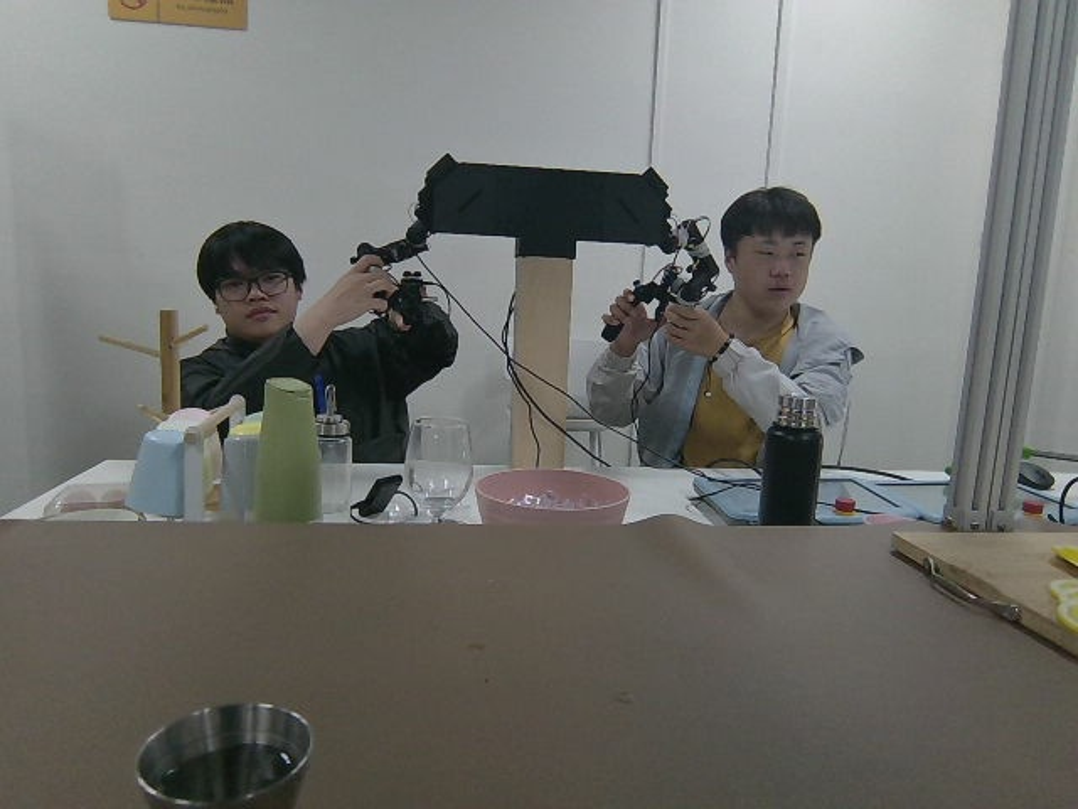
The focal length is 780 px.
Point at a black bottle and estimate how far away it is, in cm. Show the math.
Location: (795, 439)
Edges: (763, 458), (821, 463)
Span in the image = √((821 − 763)² + (463 − 458)²) = 58 px
Actual span ≈ 7.1 cm
Depth = focal length × actual span / span in the image = 780 × 7.1 / 58 = 95.5 cm
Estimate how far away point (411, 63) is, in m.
2.509
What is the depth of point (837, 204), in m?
2.806
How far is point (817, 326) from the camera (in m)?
1.690
